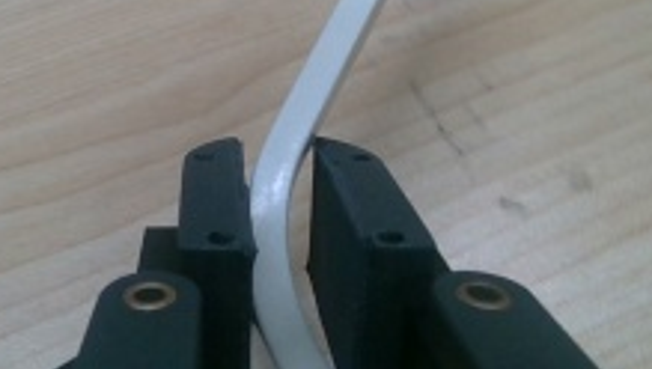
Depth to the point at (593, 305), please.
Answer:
142 millimetres.
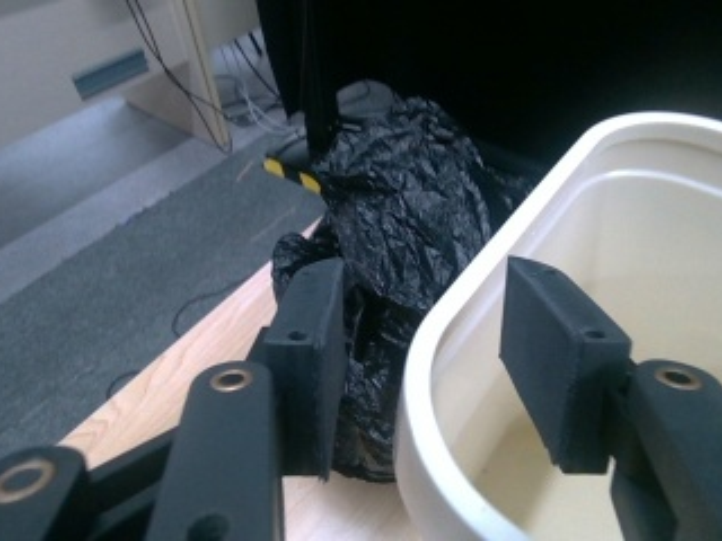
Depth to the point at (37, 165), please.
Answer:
1654 millimetres.
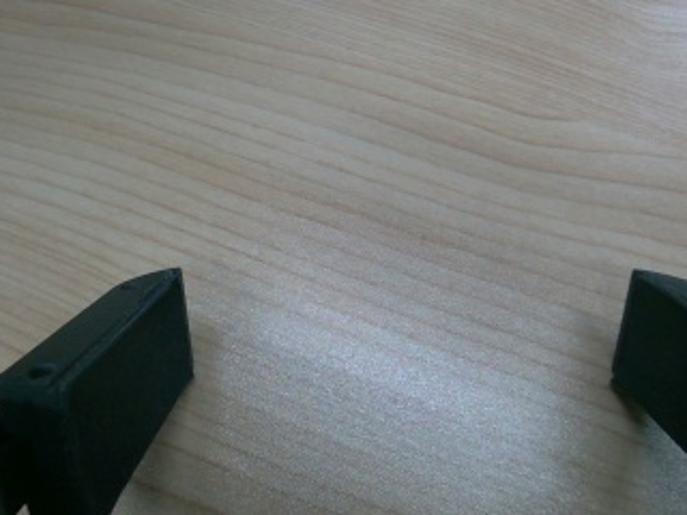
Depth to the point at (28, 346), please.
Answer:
106 millimetres.
